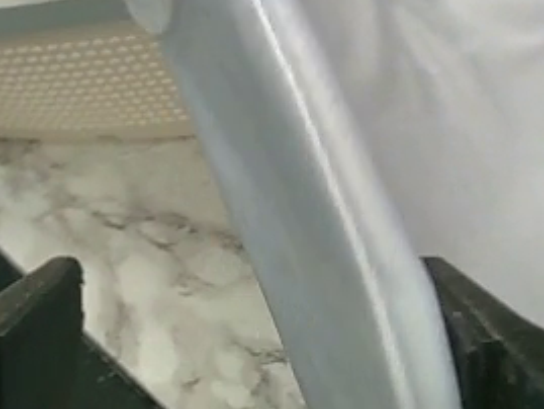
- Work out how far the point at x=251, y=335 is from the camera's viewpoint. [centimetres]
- 52.0cm
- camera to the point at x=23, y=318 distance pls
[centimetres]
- 11.3cm
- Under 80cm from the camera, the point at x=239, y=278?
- Yes
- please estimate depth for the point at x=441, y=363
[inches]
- 4.4in
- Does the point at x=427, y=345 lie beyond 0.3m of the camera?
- No
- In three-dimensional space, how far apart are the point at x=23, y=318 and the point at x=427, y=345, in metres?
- 0.057m
